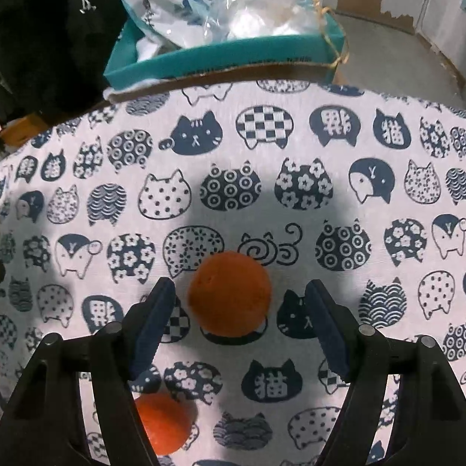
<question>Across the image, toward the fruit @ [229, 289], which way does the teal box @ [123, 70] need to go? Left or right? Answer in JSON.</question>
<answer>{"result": "right"}</answer>
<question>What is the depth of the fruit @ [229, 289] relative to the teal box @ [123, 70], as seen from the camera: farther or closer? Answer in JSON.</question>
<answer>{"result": "closer"}</answer>
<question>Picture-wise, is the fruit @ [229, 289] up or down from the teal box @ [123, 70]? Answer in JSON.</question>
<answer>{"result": "down"}</answer>
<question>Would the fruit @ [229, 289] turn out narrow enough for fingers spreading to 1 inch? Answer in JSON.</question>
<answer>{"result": false}</answer>
